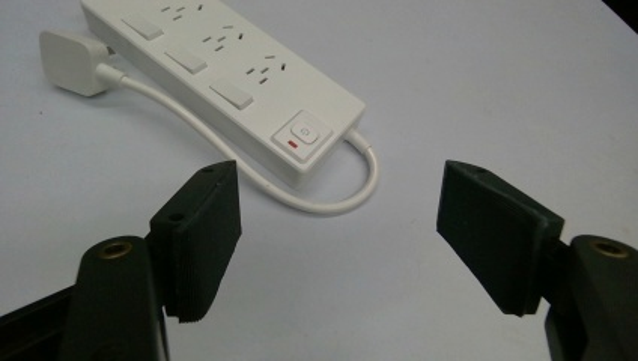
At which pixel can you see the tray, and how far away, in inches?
tray not found
Let me know the depth of point x=396, y=173. Use inches.
10.1 inches
Point to a power strip.
x=226, y=74
